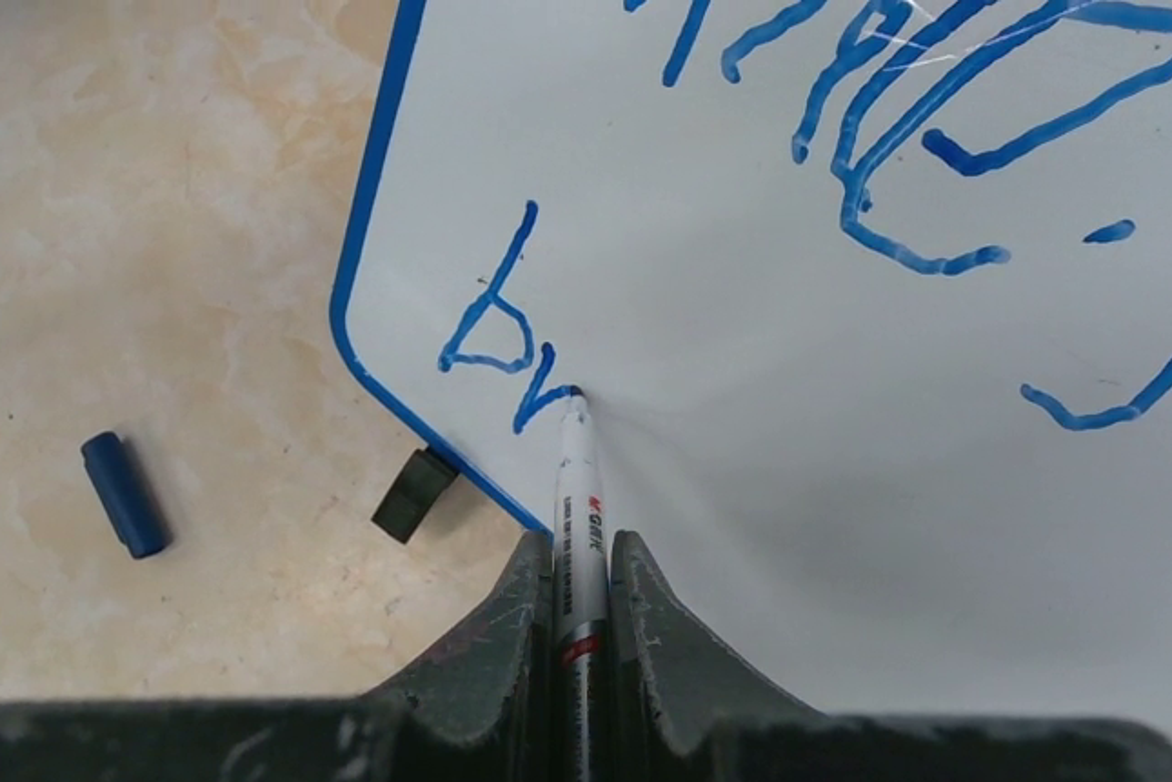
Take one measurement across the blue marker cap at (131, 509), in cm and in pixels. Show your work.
True size ~ 4.3 cm
Endpoints: (96, 435), (152, 553)
Apparent size = sqrt((152 - 96)**2 + (553 - 435)**2) = 131 px
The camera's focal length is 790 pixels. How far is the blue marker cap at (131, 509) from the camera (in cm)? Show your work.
Distance = focal length * true size / apparent size = 790 * 4.3 / 131 = 25.9 cm
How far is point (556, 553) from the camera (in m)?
0.122
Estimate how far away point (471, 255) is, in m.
0.192
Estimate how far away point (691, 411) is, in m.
0.183
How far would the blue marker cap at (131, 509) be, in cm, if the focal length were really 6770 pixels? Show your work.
Distance = focal length * true size / apparent size = 6770 * 4.3 / 131 = 222.2 cm
